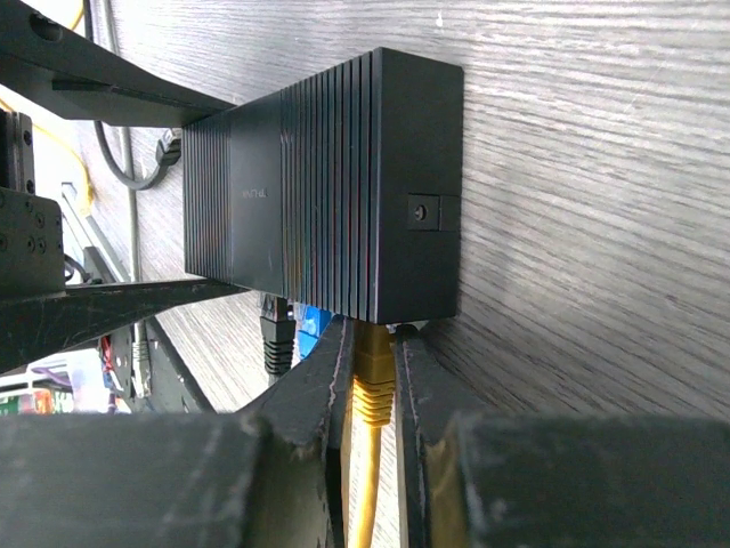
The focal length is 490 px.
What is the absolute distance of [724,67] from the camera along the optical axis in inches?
3.25

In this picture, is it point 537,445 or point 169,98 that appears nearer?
point 537,445

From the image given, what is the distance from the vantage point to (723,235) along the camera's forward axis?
0.278ft

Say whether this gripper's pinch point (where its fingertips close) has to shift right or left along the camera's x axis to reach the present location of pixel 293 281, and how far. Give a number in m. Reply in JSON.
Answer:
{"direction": "left", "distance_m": 0.025}

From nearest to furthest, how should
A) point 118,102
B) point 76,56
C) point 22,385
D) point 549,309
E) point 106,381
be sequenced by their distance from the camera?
point 549,309
point 76,56
point 118,102
point 106,381
point 22,385

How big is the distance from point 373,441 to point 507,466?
0.372ft

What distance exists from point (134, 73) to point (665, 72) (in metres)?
0.171

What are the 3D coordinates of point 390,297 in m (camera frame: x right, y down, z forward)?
(0.006, 0.006, 0.121)

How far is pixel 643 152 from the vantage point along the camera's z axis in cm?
9.4

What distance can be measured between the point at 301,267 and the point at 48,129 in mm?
648

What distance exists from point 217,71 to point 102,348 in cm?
31.6

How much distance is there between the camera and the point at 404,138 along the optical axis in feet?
0.393

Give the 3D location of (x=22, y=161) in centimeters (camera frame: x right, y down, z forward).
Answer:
(-13.7, -4.5, 20.3)

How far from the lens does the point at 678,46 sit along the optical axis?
88mm

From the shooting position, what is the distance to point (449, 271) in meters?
0.131

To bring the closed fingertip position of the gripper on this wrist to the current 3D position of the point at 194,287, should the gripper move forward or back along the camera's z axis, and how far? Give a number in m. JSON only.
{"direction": "forward", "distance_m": 0.049}

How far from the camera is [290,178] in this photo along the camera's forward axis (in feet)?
0.495

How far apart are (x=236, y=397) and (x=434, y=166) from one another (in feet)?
0.627

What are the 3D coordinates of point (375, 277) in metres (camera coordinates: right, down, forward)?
(0.003, 0.001, 0.120)

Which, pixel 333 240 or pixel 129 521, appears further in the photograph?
pixel 333 240

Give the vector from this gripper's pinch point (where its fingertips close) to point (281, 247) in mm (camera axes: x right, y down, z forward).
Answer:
(-30, -26, 8)

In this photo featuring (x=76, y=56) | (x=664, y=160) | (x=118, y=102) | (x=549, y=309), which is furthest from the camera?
(x=118, y=102)

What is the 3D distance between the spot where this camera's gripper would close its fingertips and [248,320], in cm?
11.6

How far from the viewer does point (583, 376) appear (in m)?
0.108

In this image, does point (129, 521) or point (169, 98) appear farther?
point (169, 98)

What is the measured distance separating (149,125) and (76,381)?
1.997 ft

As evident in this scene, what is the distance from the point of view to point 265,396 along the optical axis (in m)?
0.089
